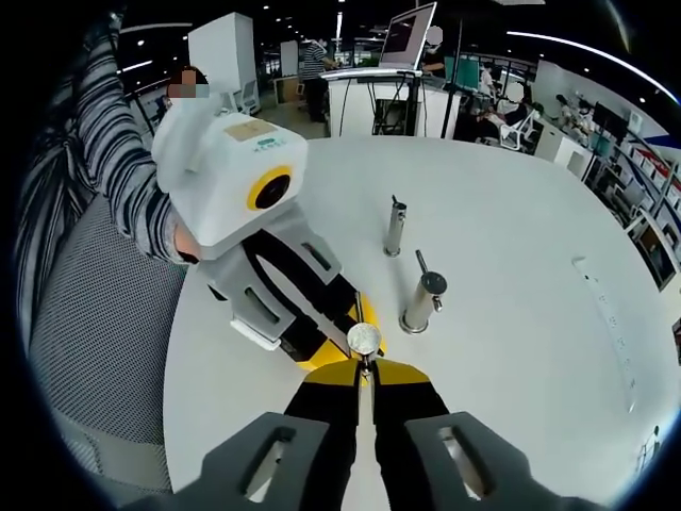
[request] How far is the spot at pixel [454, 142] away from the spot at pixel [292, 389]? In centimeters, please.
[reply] 64.0 cm
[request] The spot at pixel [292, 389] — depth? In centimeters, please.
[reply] 15.5 cm
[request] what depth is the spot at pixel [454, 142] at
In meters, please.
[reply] 0.508 m
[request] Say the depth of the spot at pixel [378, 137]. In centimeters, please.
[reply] 49.0 cm
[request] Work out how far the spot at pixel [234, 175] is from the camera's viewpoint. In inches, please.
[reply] 2.9 in
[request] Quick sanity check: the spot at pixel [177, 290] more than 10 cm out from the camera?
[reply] Yes
